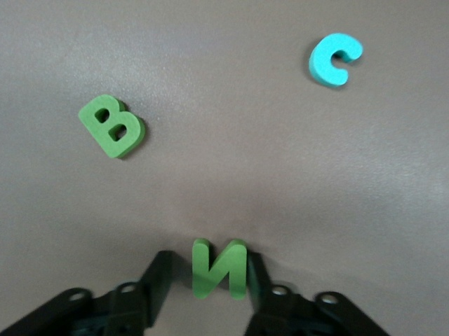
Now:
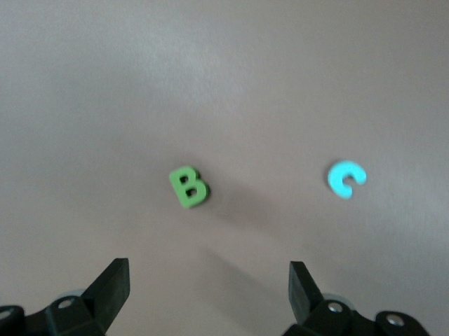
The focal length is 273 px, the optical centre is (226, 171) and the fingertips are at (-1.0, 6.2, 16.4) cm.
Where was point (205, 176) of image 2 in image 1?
[136, 106]
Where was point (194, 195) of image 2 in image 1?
[124, 136]
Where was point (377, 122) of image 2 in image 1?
out of view
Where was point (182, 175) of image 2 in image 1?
[99, 110]
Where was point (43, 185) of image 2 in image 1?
out of view
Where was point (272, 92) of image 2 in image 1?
out of view
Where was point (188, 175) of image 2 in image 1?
[107, 108]
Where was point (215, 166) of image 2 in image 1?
[148, 88]
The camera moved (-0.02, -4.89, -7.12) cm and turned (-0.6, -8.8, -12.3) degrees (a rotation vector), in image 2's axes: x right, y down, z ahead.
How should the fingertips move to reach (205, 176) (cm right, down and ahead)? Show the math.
In image 1: (136, 106)
Lens distortion: small
With the camera's turn undone = (136, 106) rotated by (0.6, 8.8, 12.3) degrees = (196, 92)
Shift in y = 92 - 176 = -84 px
Pixels from centre = 92 - 171 = -79 px
Depth = (focal length × move down - pixels from centre × move ahead) / shift = (273 × (-4.89) - (-79) × (-7.12)) / (-84) = (-1334.97 - 562.48) / (-84) = -1897.45 / (-84) = 22.6 cm
Right of the camera = (x - centre x) × depth / focal length = (205 - 226) × 22.6 / 273 = -1.7 cm
Down from the camera = (y - centre y) × depth / focal length = (176 - 171) × 22.6 / 273 = 0.4 cm
From the fingertips = (right, down, depth) - fingertips = (-1.7, 0.4, 22.6) - (-1.0, 6.2, 16.4) = (-0.7, -5.8, 6.2) cm
Between the fingers? no
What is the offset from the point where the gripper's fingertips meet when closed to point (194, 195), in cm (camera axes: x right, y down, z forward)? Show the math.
In image 1: (124, 136)
Lens distortion: small
With the camera's turn undone = (124, 136) rotated by (0.6, 8.8, 12.3) degrees = (179, 119)
Shift in y = 119 - 195 = -76 px
Pixels from centre = 119 - 171 = -52 px
Depth = (focal length × move down - pixels from centre × move ahead) / shift = (273 × (-4.89) - (-52) × (-7.12)) / (-76) = (-1334.97 - 370.24) / (-76) = -1705.21 / (-76) = 22.4 cm
Right of the camera = (x - centre x) × depth / focal length = (194 - 226) × 22.4 / 273 = -2.6 cm
Down from the camera = (y - centre y) × depth / focal length = (195 - 171) × 22.4 / 273 = 2.0 cm
From the fingertips = (right, down, depth) - fingertips = (-2.6, 2.0, 22.4) - (-1.0, 6.2, 16.4) = (-1.6, -4.2, 6.0) cm
Between the fingers? no
